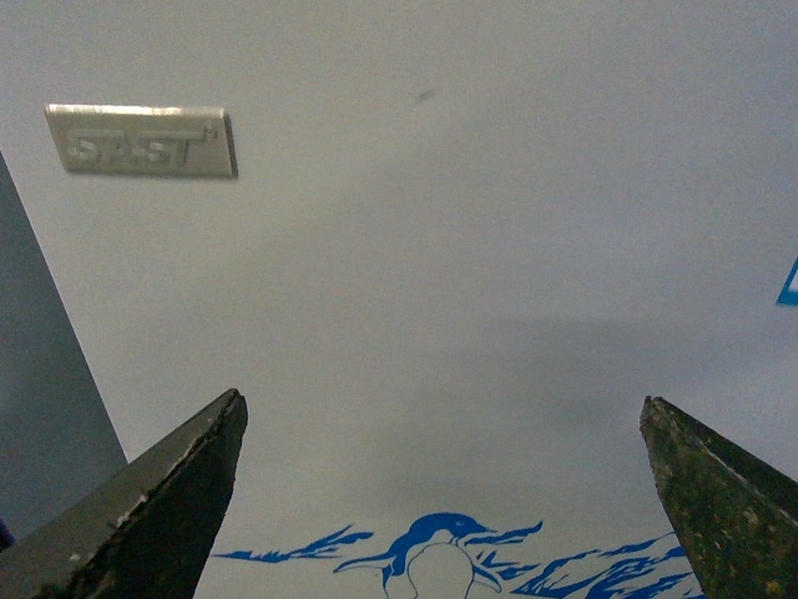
What's the actual width across the grey nameplate in inches? Roughly is fine.
That'd be about 1 inch.
What is the longest dimension of the grey nameplate in inches? Roughly is fine.
It measures roughly 3 inches.
